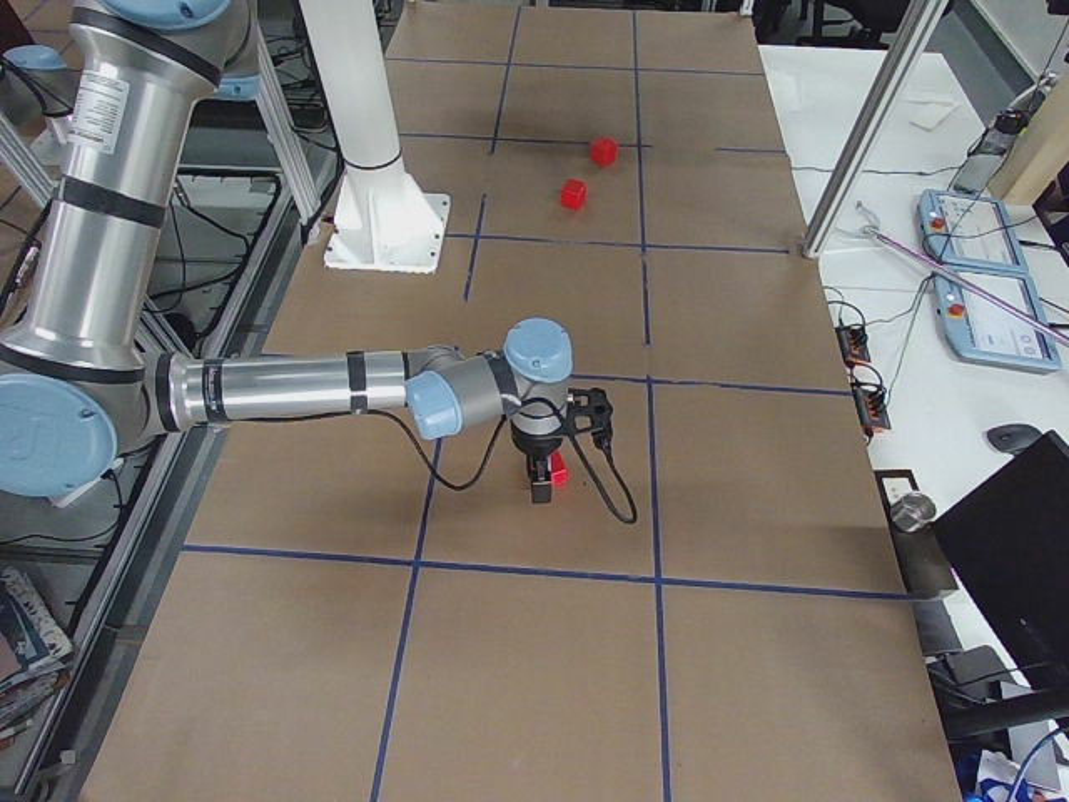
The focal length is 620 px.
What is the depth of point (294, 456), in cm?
114.1
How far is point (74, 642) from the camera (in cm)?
160.8
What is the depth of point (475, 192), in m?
1.58
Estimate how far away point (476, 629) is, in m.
0.96
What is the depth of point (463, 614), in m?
0.98
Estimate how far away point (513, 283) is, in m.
1.40
